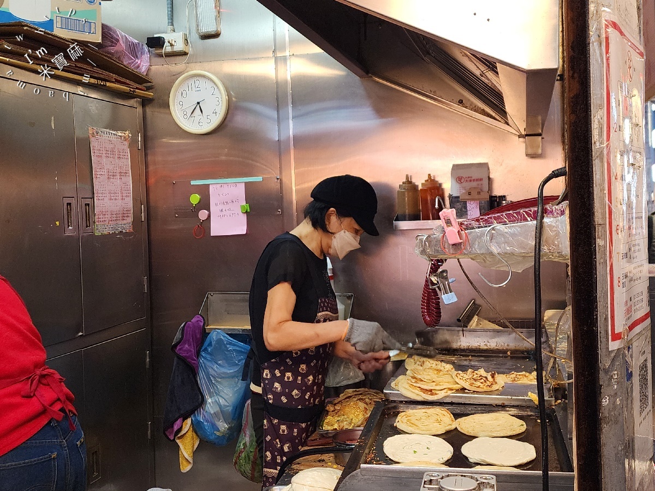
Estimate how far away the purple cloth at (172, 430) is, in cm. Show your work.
Endpoints: (180, 417), (168, 439)
Real size ~ 14.3 cm
Apparent size = sqrt((180 - 168)**2 + (439 - 417)**2) = 25 px
Focal length ~ 580 px
Depth = focal length * real size / apparent size = 580 * 14.3 / 25 = 331.8 cm
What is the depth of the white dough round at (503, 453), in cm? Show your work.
Endpoints: (461, 450), (536, 453)
Real size ~ 22.1 cm
Apparent size = sqrt((536 - 461)**2 + (453 - 450)**2) = 75 px
Depth = focal length * real size / apparent size = 580 * 22.1 / 75 = 170.9 cm
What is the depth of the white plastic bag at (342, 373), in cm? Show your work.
Endpoints: (326, 376), (364, 376)
Real size ~ 19.9 cm
Apparent size = 364 - 326 = 38 px
Depth = focal length * real size / apparent size = 580 * 19.9 / 38 = 303.7 cm
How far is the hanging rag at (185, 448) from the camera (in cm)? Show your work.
Endpoints: (183, 421), (191, 467)
Real size ~ 27.7 cm
Apparent size = sqrt((191 - 183)**2 + (467 - 421)**2) = 47 px
Depth = focal length * real size / apparent size = 580 * 27.7 / 47 = 341.8 cm
